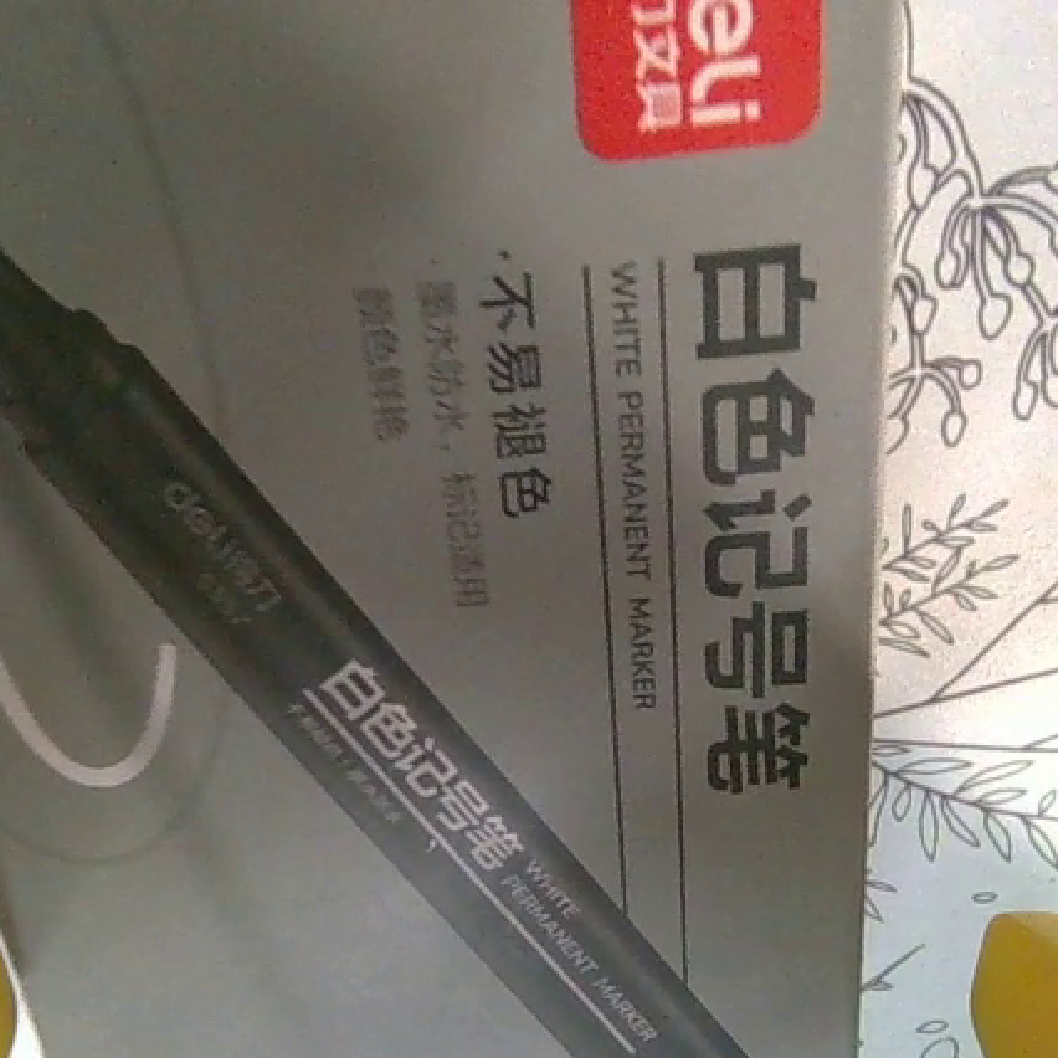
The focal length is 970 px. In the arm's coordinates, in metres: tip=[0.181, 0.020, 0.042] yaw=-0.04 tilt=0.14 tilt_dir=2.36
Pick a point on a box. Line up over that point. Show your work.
Box: at (425, 497)
Where the gripper would land: (494, 964)
Offset right in the picture ≈ -0.005 m
Offset up in the picture ≈ 0.047 m
Picture right, in the arm's axes = (cos(yaw), sin(yaw)) = (cos(-0.04), sin(-0.04)) = (0.999, -0.040)
Picture up, in the arm's axes = (-sin(yaw), cos(yaw)) = (0.040, 0.999)
Move = offset right · picture right + offset up · picture up = -0.005 · (0.999, -0.040) + 0.047 · (0.040, 0.999) = (-0.003, 0.047) m
Target = tip + move = (0.181, 0.020) + (-0.003, 0.047) = (0.178, 0.067) m
Distance to move = √((-0.003)² + 0.047²) = 0.047 m
Lined up before moving (within 0.02 m)? 0.047 ≥ 0.02, so no
